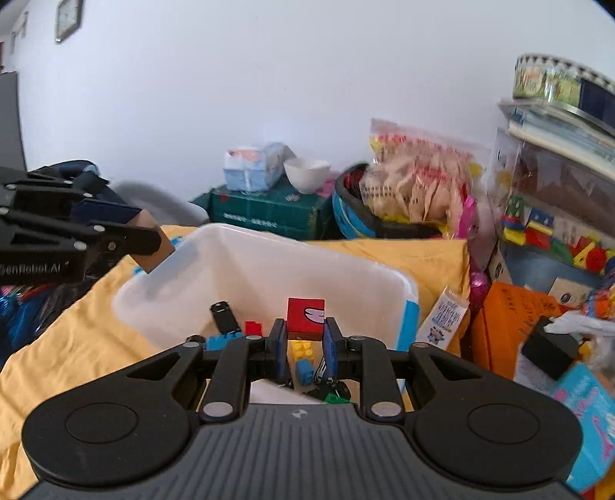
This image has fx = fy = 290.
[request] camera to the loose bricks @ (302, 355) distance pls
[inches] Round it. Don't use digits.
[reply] thirteen inches
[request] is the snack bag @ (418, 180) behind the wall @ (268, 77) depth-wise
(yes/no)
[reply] no
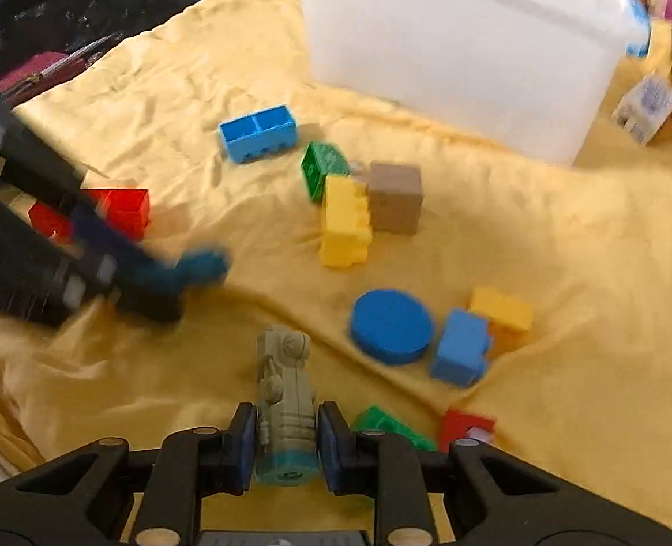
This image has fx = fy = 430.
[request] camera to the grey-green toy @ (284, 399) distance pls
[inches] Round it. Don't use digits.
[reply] five inches
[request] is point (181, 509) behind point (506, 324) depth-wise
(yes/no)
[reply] no
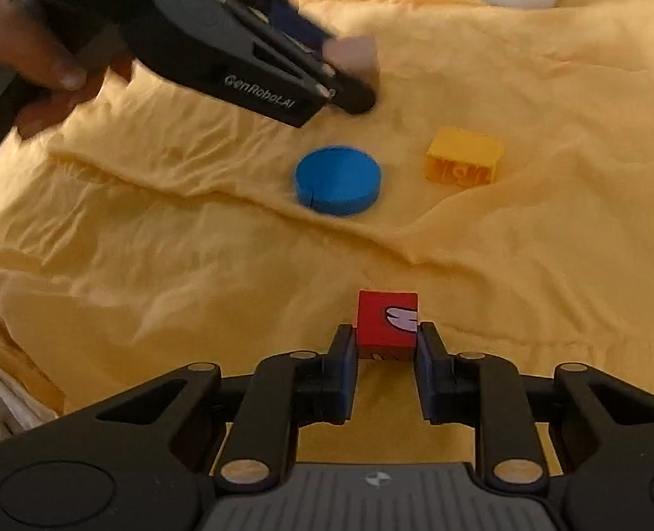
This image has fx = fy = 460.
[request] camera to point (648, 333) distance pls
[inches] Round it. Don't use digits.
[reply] six inches
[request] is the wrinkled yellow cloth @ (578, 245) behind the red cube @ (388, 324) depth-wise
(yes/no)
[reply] yes
